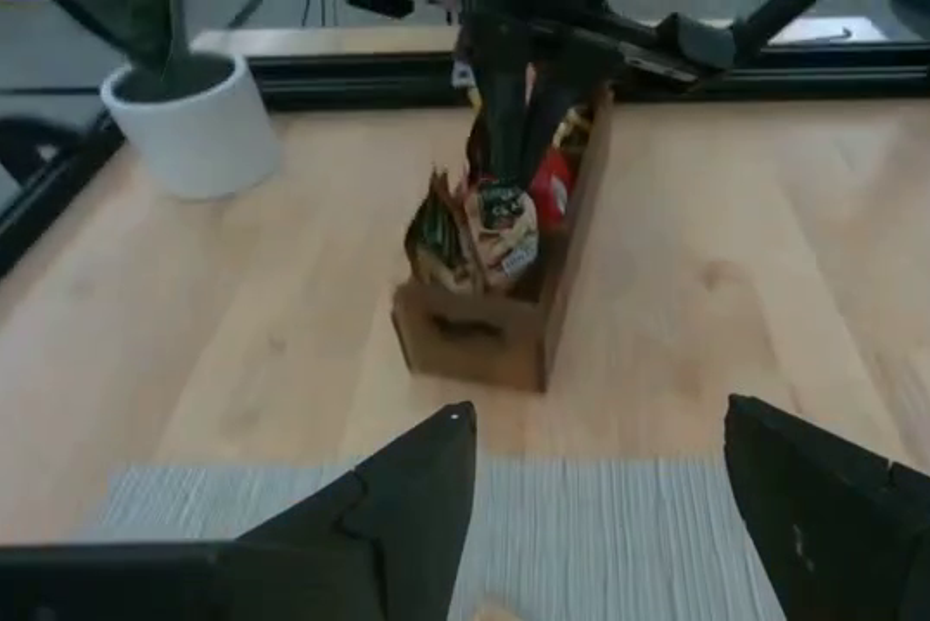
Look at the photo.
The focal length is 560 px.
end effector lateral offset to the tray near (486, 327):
Left 3.8 cm
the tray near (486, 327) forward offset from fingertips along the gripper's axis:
15.2 cm
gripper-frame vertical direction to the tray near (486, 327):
Down
